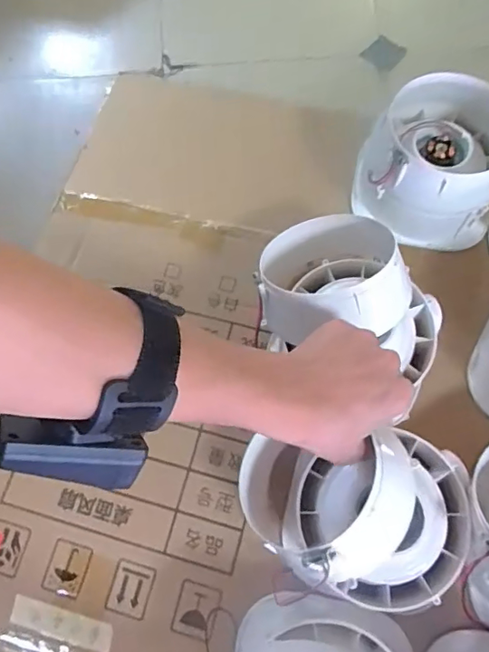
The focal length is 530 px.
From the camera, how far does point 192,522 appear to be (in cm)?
45.4

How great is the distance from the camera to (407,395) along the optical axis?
35.9 cm

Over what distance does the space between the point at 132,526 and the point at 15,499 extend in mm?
105

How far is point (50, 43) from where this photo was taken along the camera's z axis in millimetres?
1148

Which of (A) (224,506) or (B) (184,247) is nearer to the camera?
(A) (224,506)

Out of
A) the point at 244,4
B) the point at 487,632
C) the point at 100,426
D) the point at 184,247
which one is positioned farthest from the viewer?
the point at 244,4

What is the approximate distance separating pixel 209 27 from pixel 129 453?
135.2 centimetres

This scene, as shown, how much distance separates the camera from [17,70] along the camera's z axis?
115.1 cm

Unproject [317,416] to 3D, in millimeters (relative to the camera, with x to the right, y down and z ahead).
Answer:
(42, 52, 312)

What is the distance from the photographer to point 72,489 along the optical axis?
0.47 m

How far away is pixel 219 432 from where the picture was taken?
47.5cm

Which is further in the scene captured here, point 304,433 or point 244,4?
point 244,4

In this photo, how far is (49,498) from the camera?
0.47 metres

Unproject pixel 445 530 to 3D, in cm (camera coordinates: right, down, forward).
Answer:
(15.0, 15.2, 40.4)

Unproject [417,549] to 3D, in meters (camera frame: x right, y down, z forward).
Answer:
(0.124, 0.159, 0.388)

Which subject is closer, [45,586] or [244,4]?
[45,586]

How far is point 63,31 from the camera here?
1.18 metres

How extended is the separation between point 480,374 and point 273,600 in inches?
10.09

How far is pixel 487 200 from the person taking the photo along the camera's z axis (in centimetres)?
46.9

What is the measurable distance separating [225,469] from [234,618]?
4.45 inches

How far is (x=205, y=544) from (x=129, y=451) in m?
0.22

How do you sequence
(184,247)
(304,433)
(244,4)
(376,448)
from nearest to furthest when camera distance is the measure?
(304,433), (376,448), (184,247), (244,4)

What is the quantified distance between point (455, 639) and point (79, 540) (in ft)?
1.01
